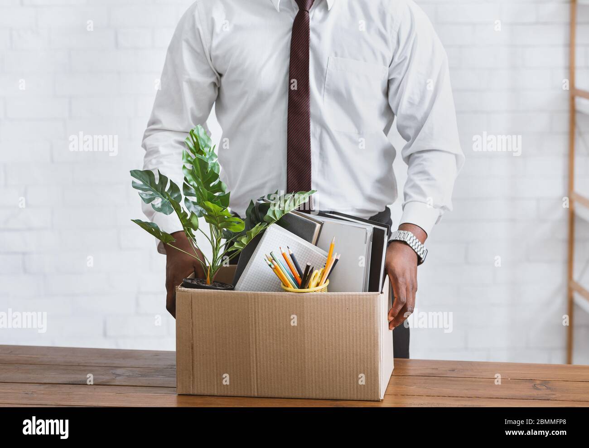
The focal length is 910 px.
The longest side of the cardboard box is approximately 0.39 m.
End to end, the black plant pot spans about 0.10 m.
